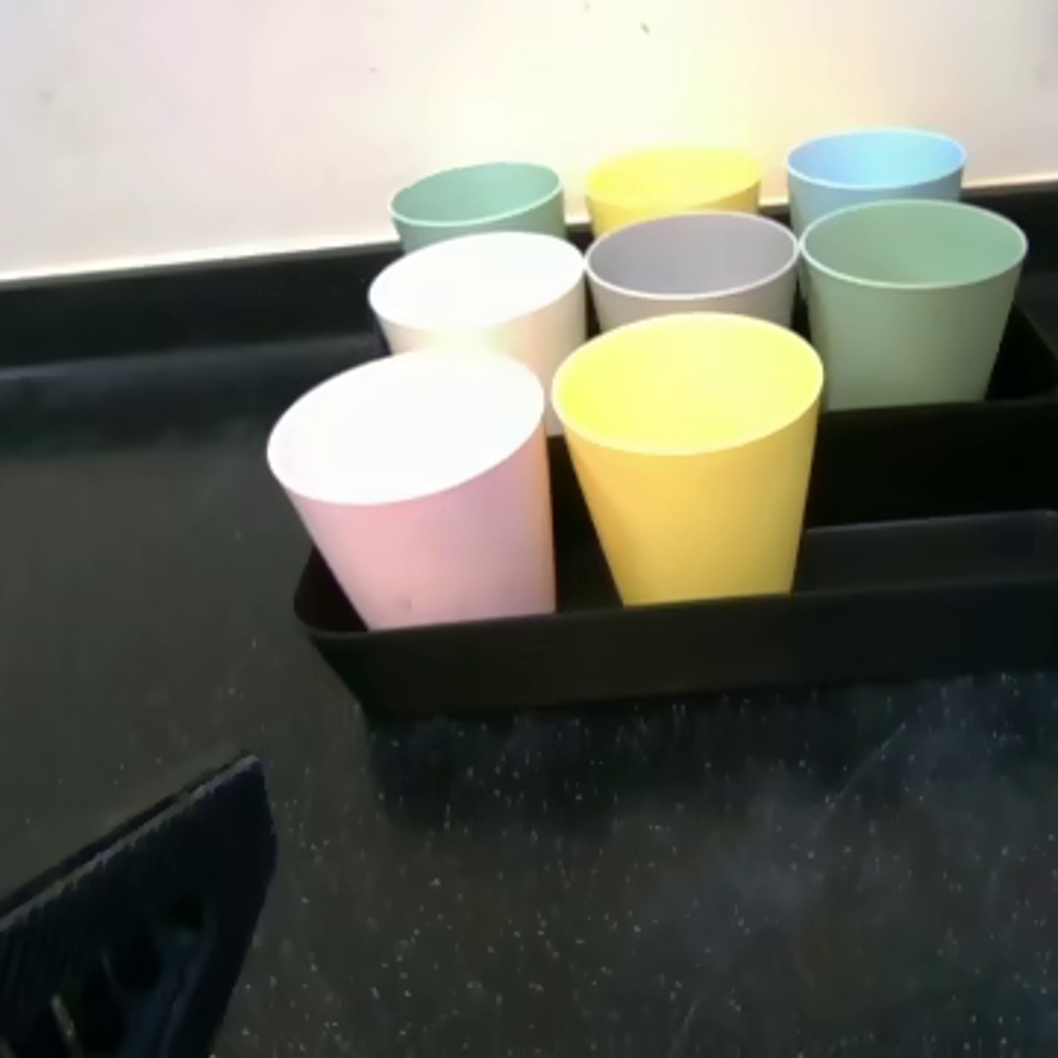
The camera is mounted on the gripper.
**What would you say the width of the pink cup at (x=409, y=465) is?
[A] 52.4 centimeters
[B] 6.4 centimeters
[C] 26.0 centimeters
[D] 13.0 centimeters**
B

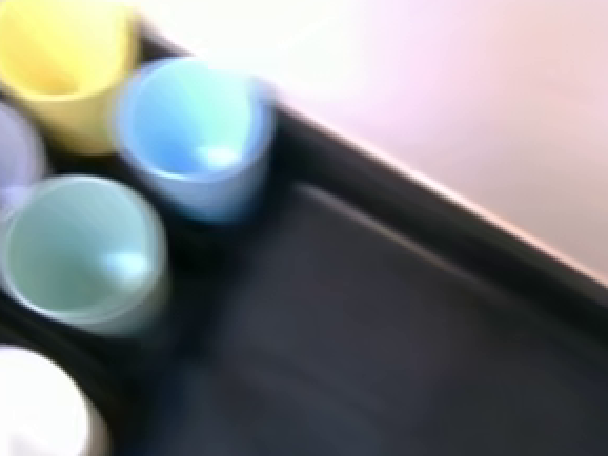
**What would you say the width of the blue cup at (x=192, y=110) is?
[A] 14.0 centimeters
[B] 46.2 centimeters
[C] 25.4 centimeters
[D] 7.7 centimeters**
D

